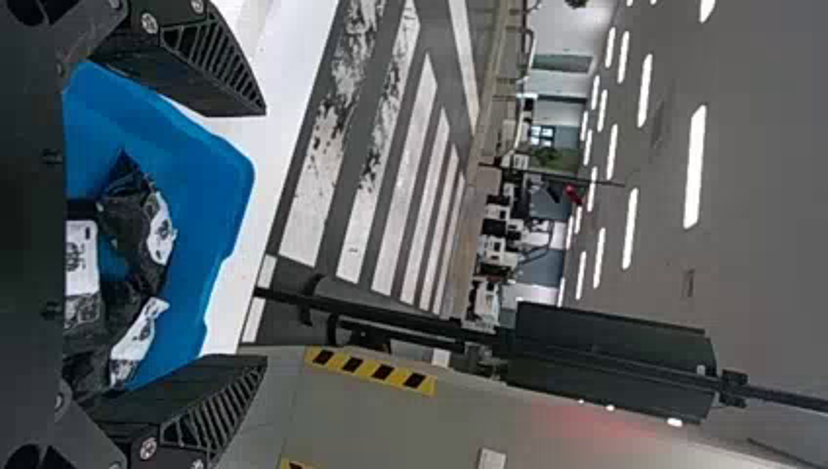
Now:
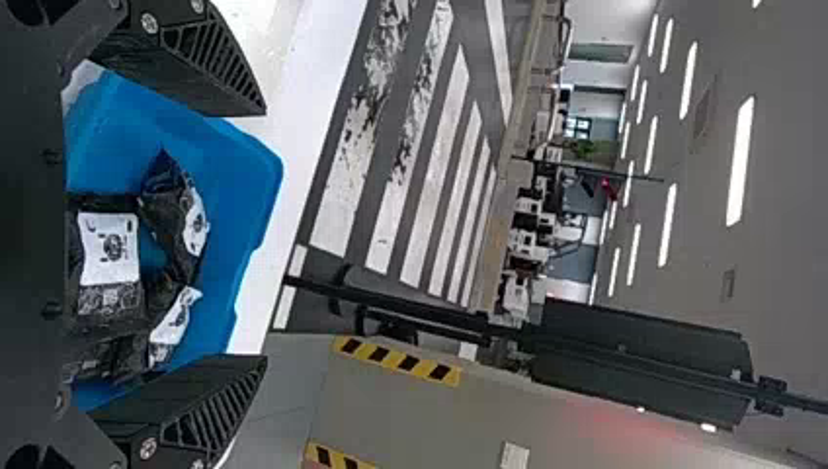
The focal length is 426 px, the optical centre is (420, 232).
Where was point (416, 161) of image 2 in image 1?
[386, 169]
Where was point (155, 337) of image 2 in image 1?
[117, 352]
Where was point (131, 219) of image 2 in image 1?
[90, 226]
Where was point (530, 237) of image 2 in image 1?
[499, 243]
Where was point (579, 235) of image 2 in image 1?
[546, 240]
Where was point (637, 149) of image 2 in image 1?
[599, 156]
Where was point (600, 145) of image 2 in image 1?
[564, 152]
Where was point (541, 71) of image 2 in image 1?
[506, 80]
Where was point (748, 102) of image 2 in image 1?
[700, 111]
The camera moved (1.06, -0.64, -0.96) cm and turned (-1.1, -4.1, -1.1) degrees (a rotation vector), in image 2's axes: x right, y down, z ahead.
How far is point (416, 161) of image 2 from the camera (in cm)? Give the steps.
Same point in image 1: (386, 169)
Lens distortion: small
Corrected for the turn = (386, 169) rotated by (1.1, 4.1, 1.1) degrees = (418, 160)
Shift in x = 418 - 416 = 2 px, too small to triangulate
Estimated depth ≈ 338.6 cm
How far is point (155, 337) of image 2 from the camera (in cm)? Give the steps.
Same point in image 1: (117, 352)
Lens distortion: small
Corrected for the turn = (117, 352) rotated by (1.1, 4.1, 1.1) degrees = (160, 333)
Shift in x = 160 - 155 = 5 px, too small to triangulate
Estimated depth ≈ 44.7 cm
